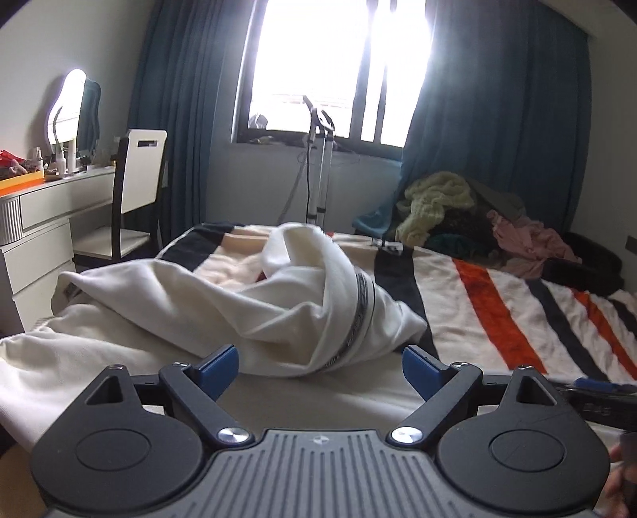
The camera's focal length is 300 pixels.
Where along the depth axis is the point @ (278, 307), counting from the camera, in cm? Round it. Answer in a sentence.
=> Its depth is about 31 cm.
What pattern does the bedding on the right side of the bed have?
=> It has broad stripes in black, orange-red and pale tones.
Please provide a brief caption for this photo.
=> A robotic gripper faces a bed with rumpled fabric in a bedroom with a window and a dressing table.
What's the depth to the surface at (482, 94), in cm? Round it. Tell me briefly.
=> Somewhere near 139 cm.
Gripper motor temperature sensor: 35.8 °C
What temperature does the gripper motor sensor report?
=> 35.8 °C
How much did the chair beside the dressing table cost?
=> The photo cannot tell its price.
From where this photo was taken, how far away is the white chair @ (139, 175), in cm? Round it. Tell me briefly.
=> About 112 cm.
